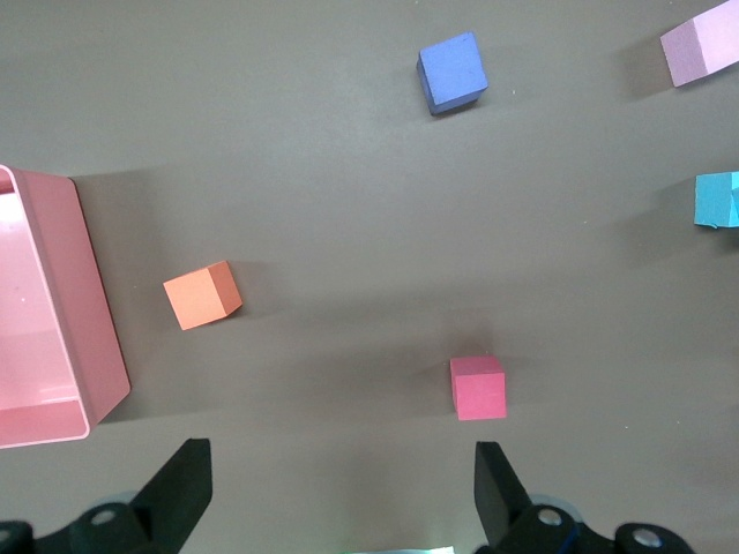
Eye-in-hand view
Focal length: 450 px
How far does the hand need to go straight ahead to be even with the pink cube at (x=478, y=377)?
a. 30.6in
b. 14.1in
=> b
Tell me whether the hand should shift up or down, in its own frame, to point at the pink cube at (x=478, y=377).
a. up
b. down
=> b
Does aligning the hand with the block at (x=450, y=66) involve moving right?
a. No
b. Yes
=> b
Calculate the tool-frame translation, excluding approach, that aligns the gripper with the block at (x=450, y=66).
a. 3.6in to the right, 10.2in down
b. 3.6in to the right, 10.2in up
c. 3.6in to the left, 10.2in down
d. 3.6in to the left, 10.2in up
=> b
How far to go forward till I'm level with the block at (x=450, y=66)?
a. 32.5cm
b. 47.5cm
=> a
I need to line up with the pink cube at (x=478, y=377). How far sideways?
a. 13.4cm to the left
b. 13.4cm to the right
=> b
